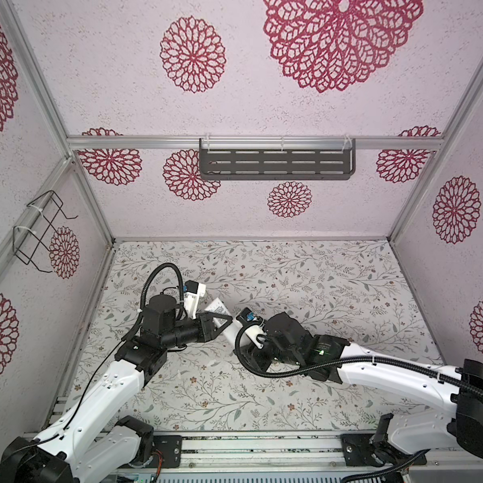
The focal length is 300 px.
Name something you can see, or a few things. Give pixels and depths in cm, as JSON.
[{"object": "aluminium base rail", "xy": [315, 454], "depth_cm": 76.0}]
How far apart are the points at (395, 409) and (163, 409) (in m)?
0.635
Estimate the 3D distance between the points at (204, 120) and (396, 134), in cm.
60.7
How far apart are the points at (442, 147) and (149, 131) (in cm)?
92.6
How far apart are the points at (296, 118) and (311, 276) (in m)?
0.540
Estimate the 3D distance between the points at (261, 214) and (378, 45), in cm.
61.7
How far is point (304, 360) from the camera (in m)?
0.591
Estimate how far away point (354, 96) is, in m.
0.862
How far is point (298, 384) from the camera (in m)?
0.867
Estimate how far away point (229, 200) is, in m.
1.144
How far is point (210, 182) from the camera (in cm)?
108.3
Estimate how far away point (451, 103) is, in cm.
87.5
